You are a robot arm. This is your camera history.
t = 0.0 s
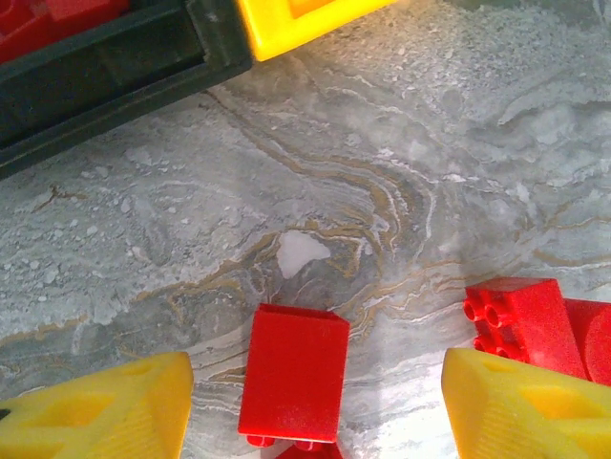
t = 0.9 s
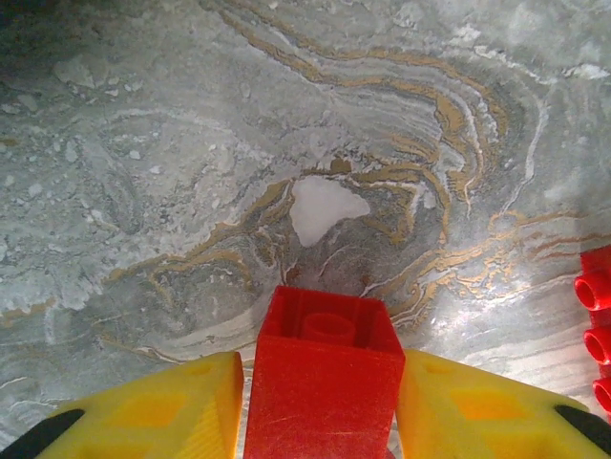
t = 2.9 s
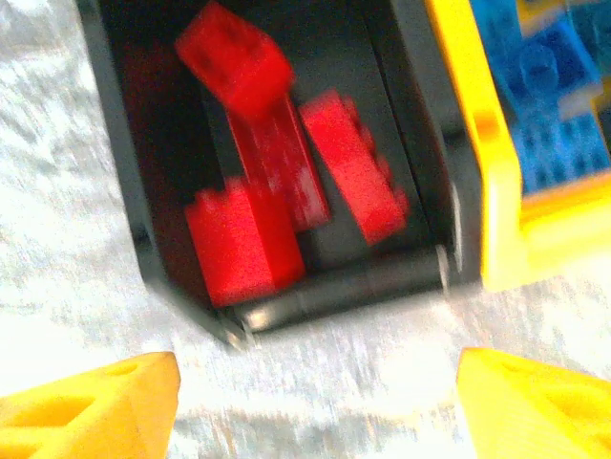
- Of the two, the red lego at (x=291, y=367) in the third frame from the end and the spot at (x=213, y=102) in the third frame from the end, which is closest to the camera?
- the red lego at (x=291, y=367) in the third frame from the end
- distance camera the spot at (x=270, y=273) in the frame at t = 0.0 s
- 15.3 cm
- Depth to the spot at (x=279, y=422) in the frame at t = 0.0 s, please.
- 11.7 cm
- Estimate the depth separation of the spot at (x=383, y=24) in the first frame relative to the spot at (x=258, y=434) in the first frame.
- 5.3 cm
